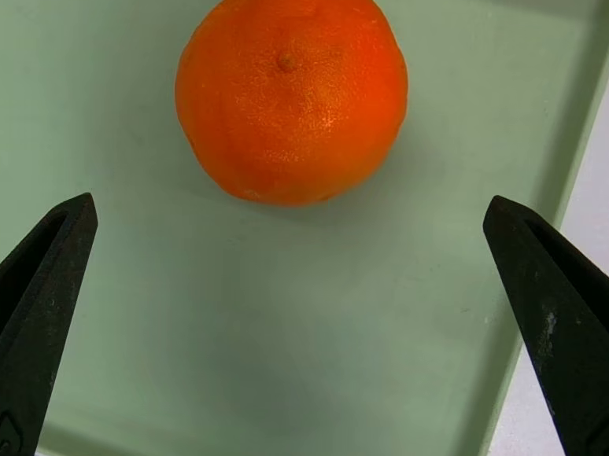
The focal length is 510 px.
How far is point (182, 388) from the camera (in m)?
0.22
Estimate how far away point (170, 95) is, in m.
0.21
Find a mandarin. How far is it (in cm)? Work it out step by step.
Location: (290, 86)
Endpoints: (187, 138), (394, 38)
Size in the image = √((394 - 187)² + (138 - 38)²) = 230 px
Physical size ≈ 6.6 cm
Depth = focal length · physical size / size in the image = 510 · 6.6 / 230 = 14.6 cm
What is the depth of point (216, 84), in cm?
14.4
